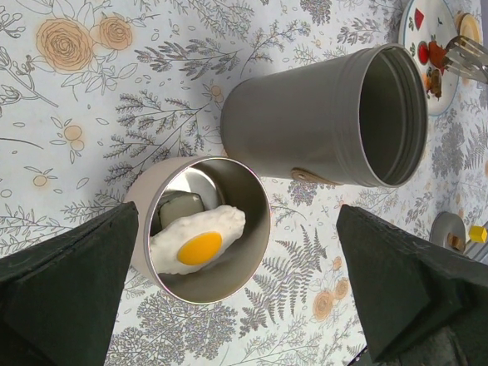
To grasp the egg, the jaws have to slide left.
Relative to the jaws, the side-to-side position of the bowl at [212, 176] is 2.8 cm left.
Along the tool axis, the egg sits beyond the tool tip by 5.6 cm.
